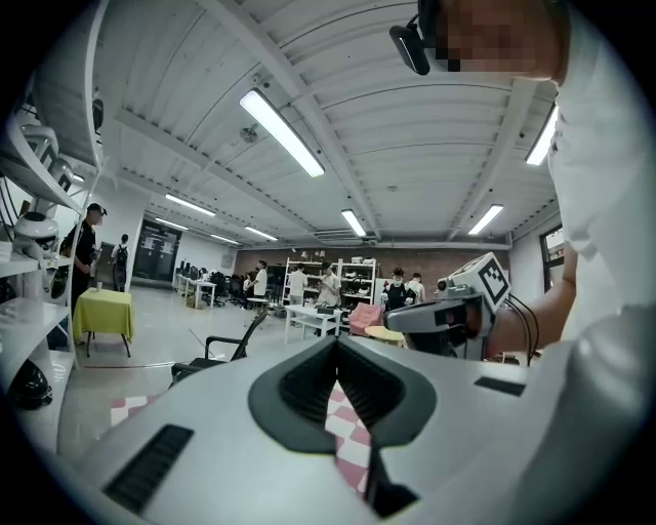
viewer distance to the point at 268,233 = 192 in
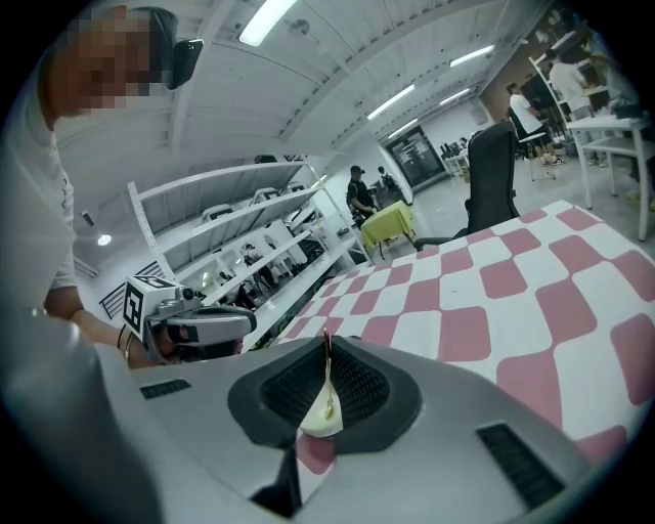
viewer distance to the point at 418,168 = 187 in
